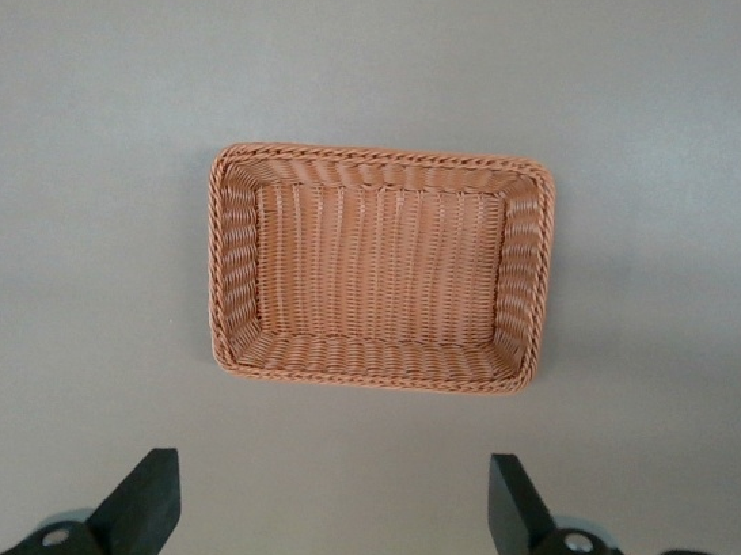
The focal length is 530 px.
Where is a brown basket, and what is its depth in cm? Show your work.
Pixel: (371, 268)
Endpoints: (210, 257), (546, 278)
Size in pixels = sqrt((546 - 210)^2 + (278 - 257)^2) = 337 px
Physical size: about 34.3 cm
Depth = focal length * physical size / size in pixels = 530 * 34.3 / 337 = 53.9 cm
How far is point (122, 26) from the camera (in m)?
0.56
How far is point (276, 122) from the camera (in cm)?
57.4
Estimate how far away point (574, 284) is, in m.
0.59
